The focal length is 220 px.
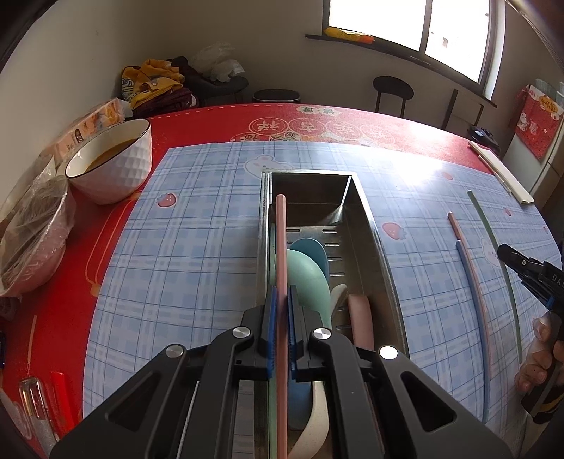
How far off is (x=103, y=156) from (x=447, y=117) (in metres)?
1.79

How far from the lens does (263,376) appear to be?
0.07 m

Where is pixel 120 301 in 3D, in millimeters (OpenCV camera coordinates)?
(-152, 63, 158)

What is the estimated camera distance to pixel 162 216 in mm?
223

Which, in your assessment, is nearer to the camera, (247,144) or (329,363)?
(329,363)

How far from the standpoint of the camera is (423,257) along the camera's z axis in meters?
0.20

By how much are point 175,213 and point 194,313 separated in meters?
0.12

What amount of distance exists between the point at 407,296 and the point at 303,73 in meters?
1.17

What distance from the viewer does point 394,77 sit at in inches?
33.00

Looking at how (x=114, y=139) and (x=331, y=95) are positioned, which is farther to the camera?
(x=331, y=95)

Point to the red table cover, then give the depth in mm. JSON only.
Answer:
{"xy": [225, 119], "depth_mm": 387}

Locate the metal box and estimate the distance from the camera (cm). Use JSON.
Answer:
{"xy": [373, 226], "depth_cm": 16.8}

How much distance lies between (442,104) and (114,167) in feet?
5.54

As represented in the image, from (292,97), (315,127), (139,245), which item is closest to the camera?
(139,245)

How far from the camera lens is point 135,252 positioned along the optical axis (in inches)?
7.57

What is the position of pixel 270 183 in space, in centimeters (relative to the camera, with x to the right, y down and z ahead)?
(-0.9, -4.8, 19.8)

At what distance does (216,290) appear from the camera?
173 millimetres

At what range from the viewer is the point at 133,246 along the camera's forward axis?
197 mm

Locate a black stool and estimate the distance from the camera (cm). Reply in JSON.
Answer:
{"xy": [393, 90], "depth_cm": 88.1}

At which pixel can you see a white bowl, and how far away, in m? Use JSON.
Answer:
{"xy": [112, 162], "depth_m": 0.185}

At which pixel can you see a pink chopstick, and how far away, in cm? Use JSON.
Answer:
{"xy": [281, 247], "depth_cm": 13.3}

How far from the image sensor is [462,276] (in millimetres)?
179

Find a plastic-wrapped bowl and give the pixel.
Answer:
[31,240]
